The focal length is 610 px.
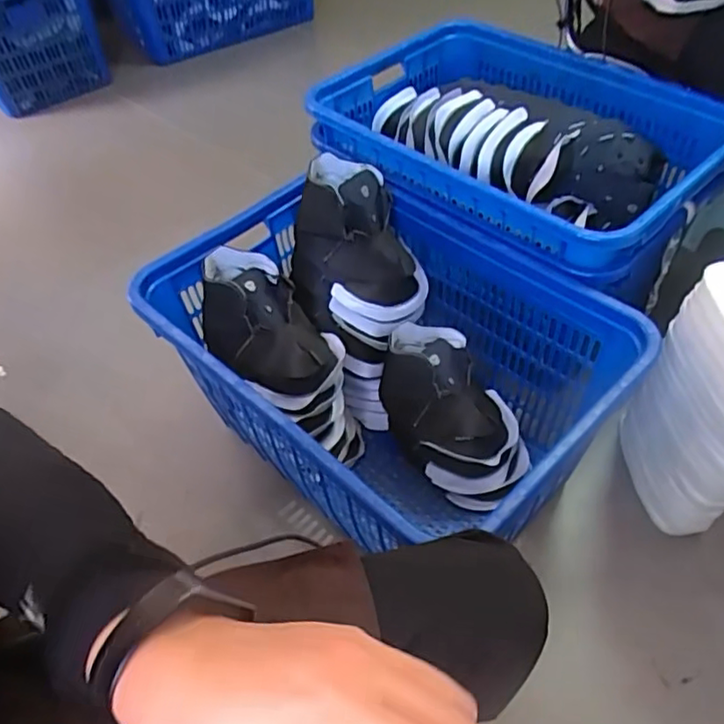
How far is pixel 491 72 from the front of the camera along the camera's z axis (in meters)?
1.533

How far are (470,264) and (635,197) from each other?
1.349 feet

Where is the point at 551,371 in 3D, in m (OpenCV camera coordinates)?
(0.343, 0.020, 1.091)

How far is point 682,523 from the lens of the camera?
3.411 feet

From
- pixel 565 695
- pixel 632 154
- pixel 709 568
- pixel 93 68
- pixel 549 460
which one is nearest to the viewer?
pixel 549 460

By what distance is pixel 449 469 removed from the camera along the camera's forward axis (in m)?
1.122

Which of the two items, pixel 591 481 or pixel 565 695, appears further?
pixel 591 481

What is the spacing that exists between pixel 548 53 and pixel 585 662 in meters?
1.258

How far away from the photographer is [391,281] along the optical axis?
115.0cm

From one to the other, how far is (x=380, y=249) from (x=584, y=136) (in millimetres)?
485

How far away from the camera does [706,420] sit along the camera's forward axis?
2.921 ft

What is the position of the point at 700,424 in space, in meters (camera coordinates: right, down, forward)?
(0.516, 0.096, 0.903)

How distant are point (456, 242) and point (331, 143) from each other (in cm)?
39.6

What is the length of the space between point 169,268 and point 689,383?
0.887m

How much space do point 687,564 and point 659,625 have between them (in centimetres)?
13.1

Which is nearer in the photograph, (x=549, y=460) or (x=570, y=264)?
(x=549, y=460)

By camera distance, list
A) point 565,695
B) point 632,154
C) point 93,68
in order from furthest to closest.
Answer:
point 93,68, point 632,154, point 565,695

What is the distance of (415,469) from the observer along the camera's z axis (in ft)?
3.779

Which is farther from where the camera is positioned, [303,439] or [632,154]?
[632,154]

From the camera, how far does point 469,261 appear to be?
113.6 cm

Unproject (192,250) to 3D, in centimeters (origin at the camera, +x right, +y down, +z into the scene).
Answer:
(-30.5, -19.8, 115.2)

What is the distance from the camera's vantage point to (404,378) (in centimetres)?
113.8

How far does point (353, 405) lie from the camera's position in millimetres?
1279
